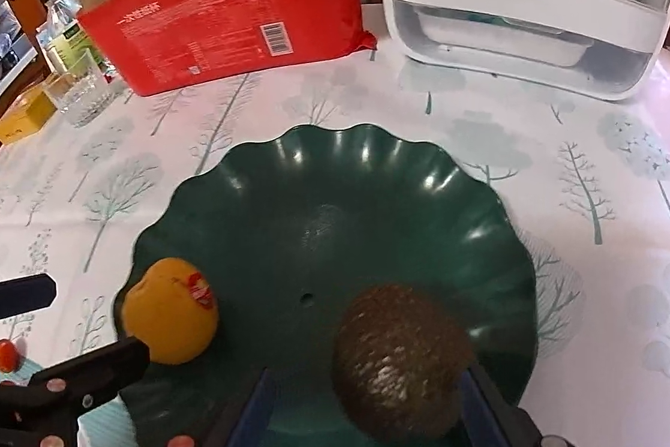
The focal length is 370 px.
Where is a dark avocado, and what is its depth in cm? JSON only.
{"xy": [399, 360], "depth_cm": 13.1}
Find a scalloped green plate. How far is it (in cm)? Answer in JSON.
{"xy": [312, 216], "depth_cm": 22.2}
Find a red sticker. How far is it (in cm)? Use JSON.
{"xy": [200, 289], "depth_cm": 17.3}
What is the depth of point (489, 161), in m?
0.239
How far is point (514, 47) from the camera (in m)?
0.259
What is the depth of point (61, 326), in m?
0.218
